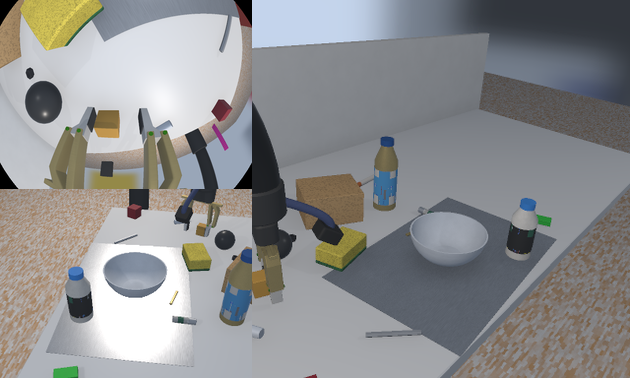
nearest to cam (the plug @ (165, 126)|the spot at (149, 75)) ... the spot at (149, 75)
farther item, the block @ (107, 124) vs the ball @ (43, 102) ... the block
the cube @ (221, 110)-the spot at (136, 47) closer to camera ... the spot at (136, 47)
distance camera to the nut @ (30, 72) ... 79 millimetres
